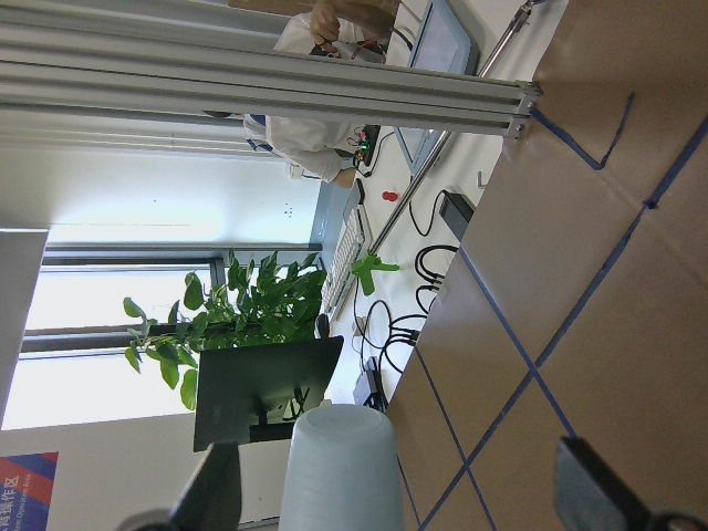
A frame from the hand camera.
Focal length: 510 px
sensor-to-point <693, 242> distance:
443 millimetres
point <326, 375> depth:
1261 millimetres
point <680, 38> observed depth:
451 millimetres
greater camera distance (point <423, 345>, point <635, 478>):
point <423, 345>
depth reading for point <621, 198>:
516 millimetres
